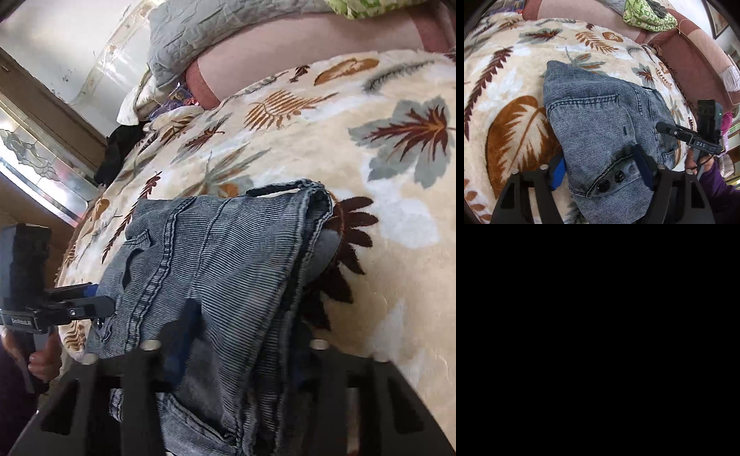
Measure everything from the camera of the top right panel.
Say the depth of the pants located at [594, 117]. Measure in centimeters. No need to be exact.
12 cm
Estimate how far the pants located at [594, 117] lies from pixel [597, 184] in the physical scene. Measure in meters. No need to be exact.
0.07 m
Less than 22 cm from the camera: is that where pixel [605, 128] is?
yes
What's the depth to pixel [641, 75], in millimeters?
325 mm
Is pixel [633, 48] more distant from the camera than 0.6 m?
no
